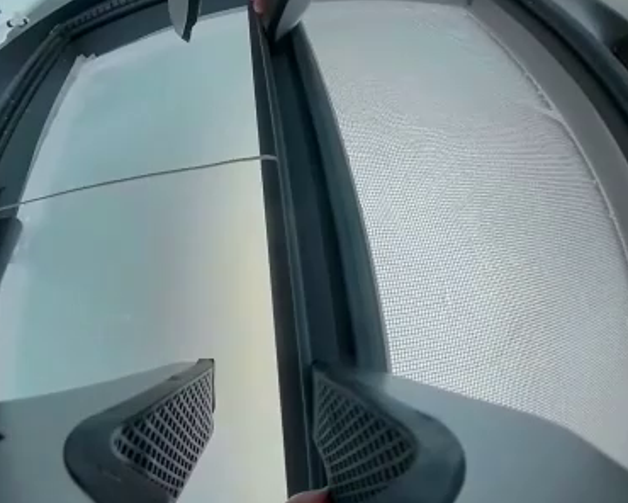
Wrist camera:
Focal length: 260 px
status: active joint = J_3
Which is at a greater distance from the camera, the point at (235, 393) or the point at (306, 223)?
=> The point at (235, 393).
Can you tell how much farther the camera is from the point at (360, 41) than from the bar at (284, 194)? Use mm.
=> About 156 mm.
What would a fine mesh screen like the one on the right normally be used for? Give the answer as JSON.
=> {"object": "mesh screen", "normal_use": "letting air through while keeping insects out"}
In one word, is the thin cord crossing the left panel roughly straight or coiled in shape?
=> Straight
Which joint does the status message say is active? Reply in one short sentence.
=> The active joint is J_3.
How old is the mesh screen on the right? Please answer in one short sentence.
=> I can't tell the mesh screen's age from this photo.
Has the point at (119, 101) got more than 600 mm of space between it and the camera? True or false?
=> False.
